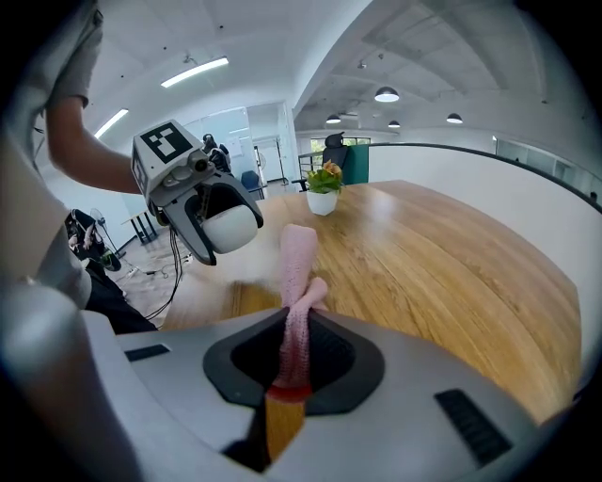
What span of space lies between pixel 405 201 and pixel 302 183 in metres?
1.525

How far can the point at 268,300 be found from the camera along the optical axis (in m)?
0.193

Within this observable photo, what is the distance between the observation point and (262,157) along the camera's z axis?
4384mm

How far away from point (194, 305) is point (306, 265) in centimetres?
21.2

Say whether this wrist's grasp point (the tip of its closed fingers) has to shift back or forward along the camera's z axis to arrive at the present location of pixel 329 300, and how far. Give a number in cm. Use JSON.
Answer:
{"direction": "forward", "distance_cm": 7.5}

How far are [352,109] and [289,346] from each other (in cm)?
669.2

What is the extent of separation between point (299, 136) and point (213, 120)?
120.43 inches

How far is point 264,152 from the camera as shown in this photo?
14.133 ft

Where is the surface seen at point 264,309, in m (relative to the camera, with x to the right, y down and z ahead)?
(-0.051, 0.099, 0.181)

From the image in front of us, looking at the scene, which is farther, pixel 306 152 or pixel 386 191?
pixel 306 152

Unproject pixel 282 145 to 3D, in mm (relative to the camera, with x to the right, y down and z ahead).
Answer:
(-573, -2749, 3765)

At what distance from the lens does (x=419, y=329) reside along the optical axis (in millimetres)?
123

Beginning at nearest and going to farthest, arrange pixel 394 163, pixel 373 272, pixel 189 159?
pixel 189 159
pixel 373 272
pixel 394 163

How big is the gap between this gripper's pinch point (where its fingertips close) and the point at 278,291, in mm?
107

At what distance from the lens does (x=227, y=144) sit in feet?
9.213

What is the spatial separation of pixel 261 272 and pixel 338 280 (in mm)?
131

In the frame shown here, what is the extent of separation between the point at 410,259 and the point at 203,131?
4.274m

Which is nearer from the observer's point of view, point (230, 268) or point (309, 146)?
point (230, 268)

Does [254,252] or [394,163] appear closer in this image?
[254,252]

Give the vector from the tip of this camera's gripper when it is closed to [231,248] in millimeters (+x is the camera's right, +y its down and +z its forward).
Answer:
(-79, -40, 56)

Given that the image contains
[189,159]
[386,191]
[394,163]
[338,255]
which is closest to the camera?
[189,159]

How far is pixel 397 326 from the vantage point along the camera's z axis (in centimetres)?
13.5

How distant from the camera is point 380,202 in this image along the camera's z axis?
1.497ft

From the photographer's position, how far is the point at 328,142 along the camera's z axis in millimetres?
1511

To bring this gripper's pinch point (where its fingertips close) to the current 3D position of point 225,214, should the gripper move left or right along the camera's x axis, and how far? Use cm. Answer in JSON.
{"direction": "left", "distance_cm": 8.4}

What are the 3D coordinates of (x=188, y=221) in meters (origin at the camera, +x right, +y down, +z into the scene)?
(-0.133, -0.019, 0.140)

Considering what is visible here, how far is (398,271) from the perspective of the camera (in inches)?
8.05
